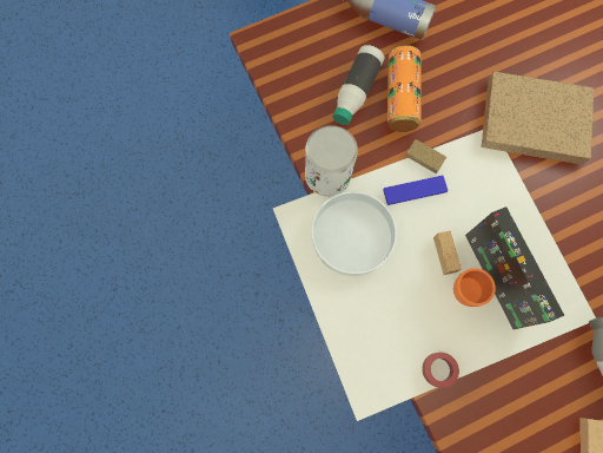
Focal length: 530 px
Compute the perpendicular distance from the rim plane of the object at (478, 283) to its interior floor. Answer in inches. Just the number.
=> 1.5
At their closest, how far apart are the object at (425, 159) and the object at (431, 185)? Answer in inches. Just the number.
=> 0.3
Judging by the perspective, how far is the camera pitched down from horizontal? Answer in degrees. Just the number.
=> 74
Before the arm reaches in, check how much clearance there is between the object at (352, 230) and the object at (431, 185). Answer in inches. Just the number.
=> 0.5
